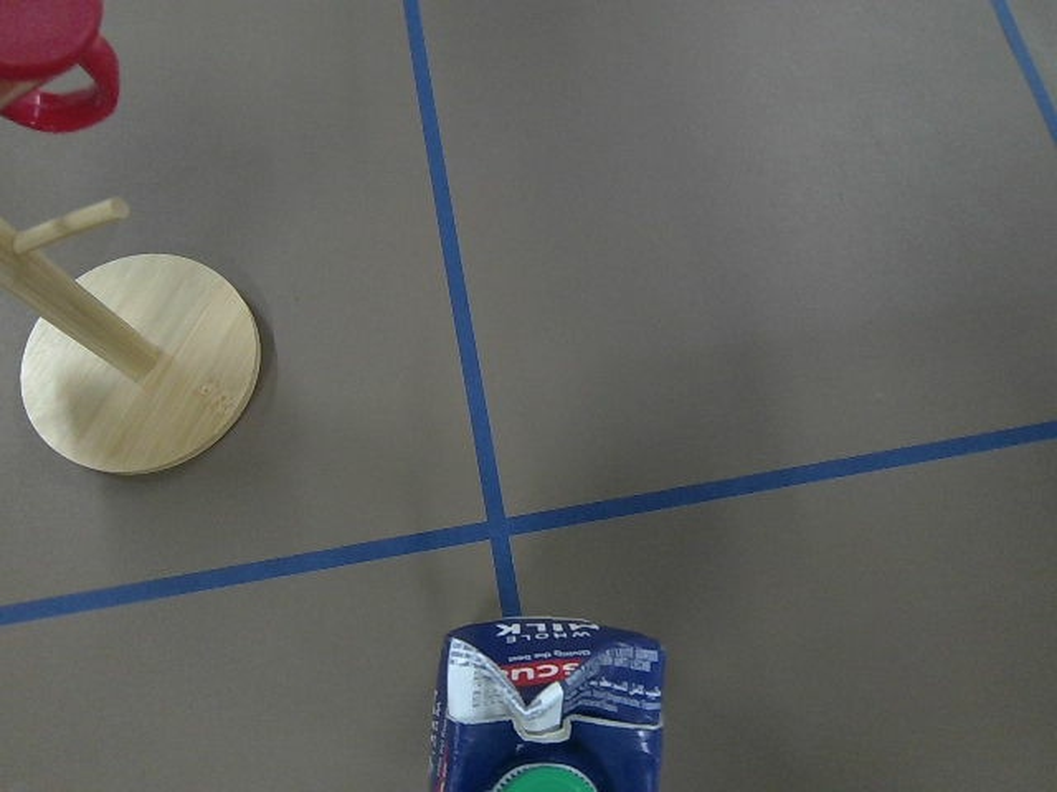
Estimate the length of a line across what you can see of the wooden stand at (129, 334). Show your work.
Actual span ≈ 12.3 cm
Opposite edges: (23, 356), (248, 311)
Apparent span = √((248 − 23)² + (356 − 311)²) = 229 px
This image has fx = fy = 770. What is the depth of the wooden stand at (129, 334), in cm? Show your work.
Depth = focal length × actual span / apparent span = 770 × 12.3 / 229 = 41.4 cm
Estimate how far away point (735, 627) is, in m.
0.399
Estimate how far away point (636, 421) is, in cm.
42.8
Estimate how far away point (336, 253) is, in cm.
45.1
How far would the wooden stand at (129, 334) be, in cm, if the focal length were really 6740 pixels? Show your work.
Depth = focal length × actual span / apparent span = 6740 × 12.3 / 229 = 362.0 cm
